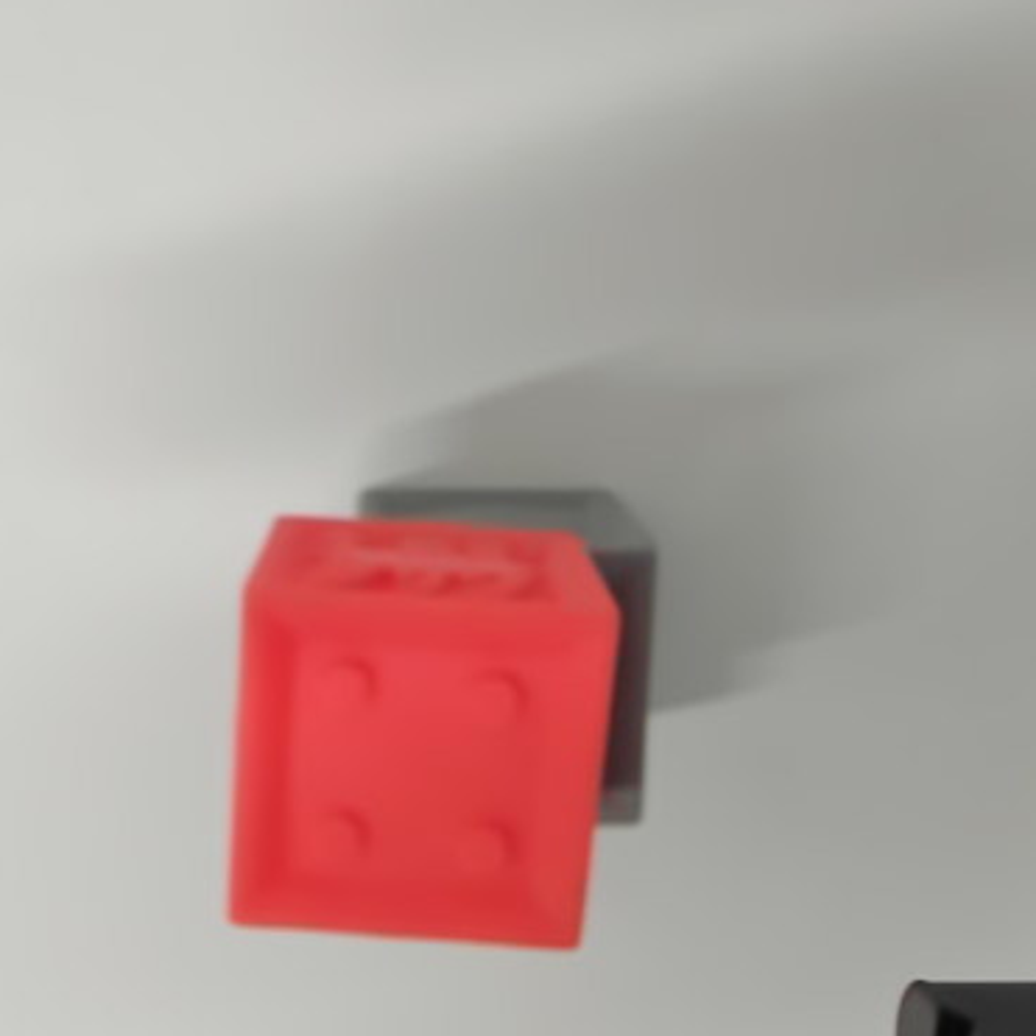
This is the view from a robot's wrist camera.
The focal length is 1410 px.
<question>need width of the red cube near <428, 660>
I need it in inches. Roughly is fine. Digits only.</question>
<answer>2</answer>
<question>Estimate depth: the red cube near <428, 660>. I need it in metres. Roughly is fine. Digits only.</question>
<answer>0.20</answer>
